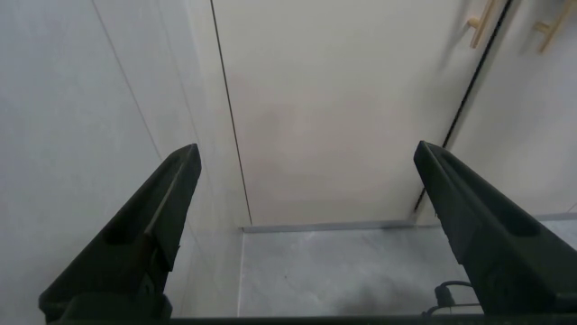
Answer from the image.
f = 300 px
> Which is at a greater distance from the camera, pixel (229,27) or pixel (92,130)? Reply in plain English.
Of pixel (229,27) and pixel (92,130), the one farther from the camera is pixel (229,27).
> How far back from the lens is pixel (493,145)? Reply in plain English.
The estimated depth of pixel (493,145) from the camera is 554 millimetres.
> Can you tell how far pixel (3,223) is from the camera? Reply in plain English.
From where the picture was taken, pixel (3,223) is about 119 millimetres away.
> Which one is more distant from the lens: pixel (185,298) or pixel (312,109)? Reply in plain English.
Out of pixel (185,298) and pixel (312,109), the one further from the camera is pixel (312,109).
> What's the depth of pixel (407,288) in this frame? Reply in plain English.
Along the camera's viewing axis, pixel (407,288) is 700 millimetres out.
